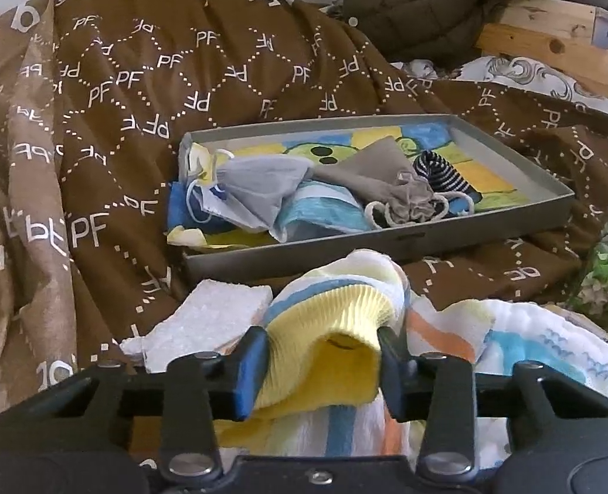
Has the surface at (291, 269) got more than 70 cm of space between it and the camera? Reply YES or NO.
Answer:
NO
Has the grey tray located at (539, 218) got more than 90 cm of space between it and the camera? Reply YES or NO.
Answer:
NO
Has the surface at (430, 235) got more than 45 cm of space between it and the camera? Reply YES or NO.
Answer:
NO
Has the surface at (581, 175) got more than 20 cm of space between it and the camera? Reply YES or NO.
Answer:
YES
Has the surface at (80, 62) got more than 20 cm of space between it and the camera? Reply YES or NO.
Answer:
YES
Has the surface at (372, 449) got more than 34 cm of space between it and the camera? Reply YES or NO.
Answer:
NO
